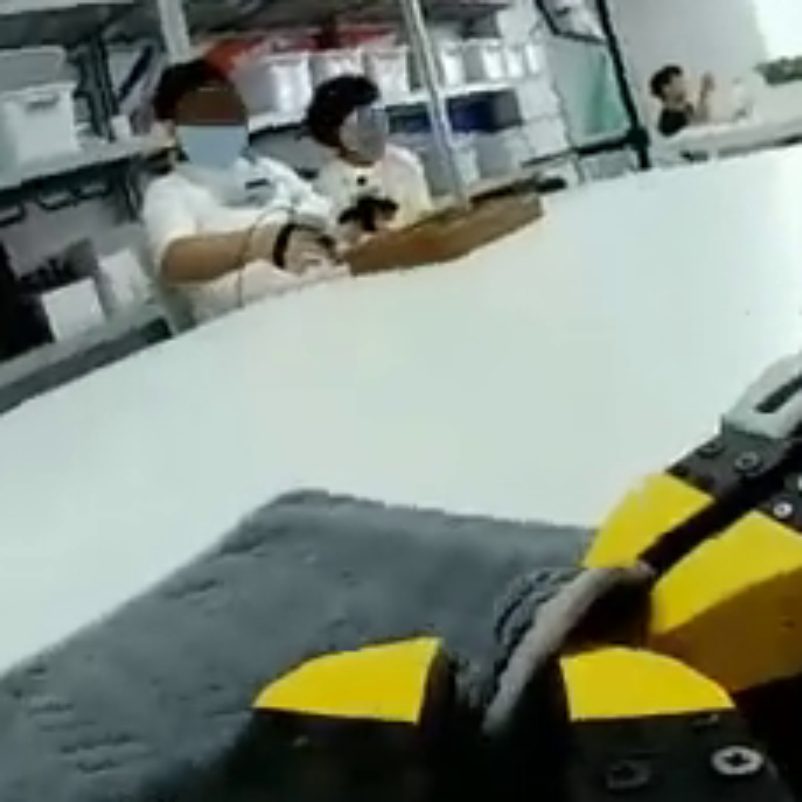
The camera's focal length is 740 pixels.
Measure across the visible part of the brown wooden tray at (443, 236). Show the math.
True span ~ 40.0 cm
Edges: (353, 268), (542, 204)
Apparent span = sqrt((542 - 353)**2 + (268 - 204)**2) = 200 px
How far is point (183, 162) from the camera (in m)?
1.723
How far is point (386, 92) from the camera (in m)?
3.582
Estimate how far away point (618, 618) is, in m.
0.126
